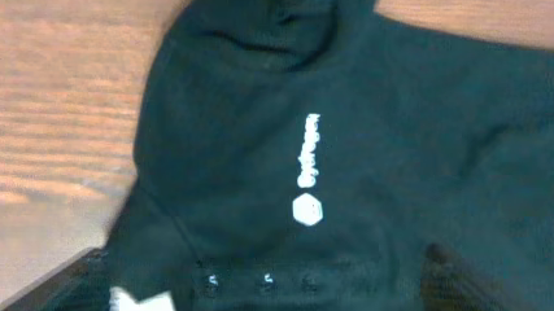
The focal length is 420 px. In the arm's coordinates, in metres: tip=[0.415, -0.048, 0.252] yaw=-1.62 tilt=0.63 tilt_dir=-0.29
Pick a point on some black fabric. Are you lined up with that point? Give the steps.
Black fabric: pixel (492, 149)
Spot straight below the gripper: (202, 206)
Gap right in the picture ≈ 0.265 m
Gap up in the picture ≈ 0.052 m
Picture right, in the arm's axes = (cos(yaw), sin(yaw)) = (cos(-1.62), sin(-1.62)) = (-0.049, -0.999)
Picture up, in the arm's axes = (-sin(yaw), cos(yaw)) = (0.999, -0.049)
Move = gap right × picture right + gap up × picture up = 0.265 × (-0.049, -0.999) + 0.052 × (0.999, -0.049) = (0.039, -0.267) m
New position = tip + move = (0.415, -0.048) + (0.039, -0.267) = (0.454, -0.315) m
Length of the move = √(0.039² + (-0.267)²) = 0.270 m
Lined up (within 0.02 m)? 0.270 ≥ 0.02, so no
